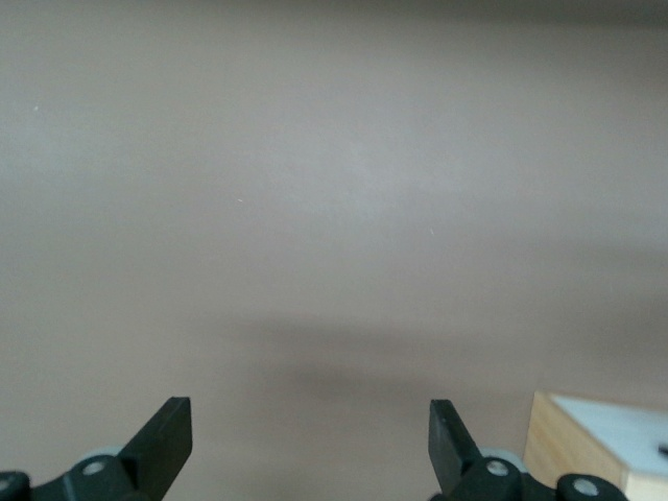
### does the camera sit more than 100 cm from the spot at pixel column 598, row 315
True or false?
false

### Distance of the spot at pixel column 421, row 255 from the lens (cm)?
approximately 56.7 cm

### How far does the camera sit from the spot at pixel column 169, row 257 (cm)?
approximately 59.2 cm

